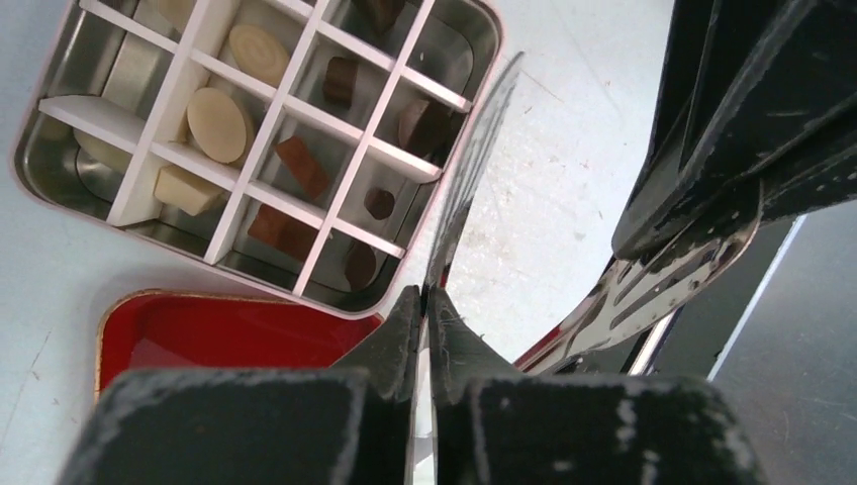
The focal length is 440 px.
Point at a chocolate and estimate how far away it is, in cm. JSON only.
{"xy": [219, 123], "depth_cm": 23.3}
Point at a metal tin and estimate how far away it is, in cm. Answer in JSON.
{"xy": [484, 41], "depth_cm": 24.5}
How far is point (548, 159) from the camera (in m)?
0.303
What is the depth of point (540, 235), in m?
0.312
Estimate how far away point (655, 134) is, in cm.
11.8
